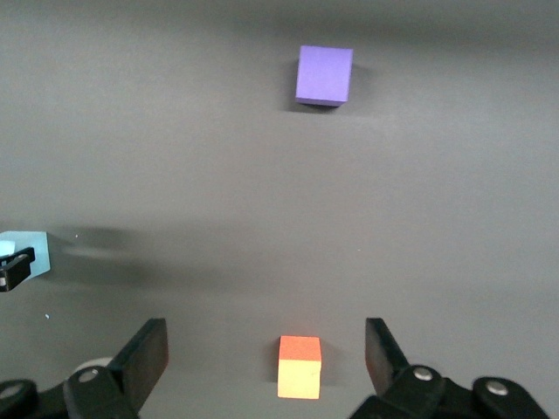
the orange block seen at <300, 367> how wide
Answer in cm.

5.9 centimeters.

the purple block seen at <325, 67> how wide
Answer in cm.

6.2 centimeters.

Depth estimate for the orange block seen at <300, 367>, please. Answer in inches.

18.7 inches.

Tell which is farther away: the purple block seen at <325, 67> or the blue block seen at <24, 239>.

The blue block.

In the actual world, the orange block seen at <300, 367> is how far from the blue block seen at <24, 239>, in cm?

43.6 centimeters.

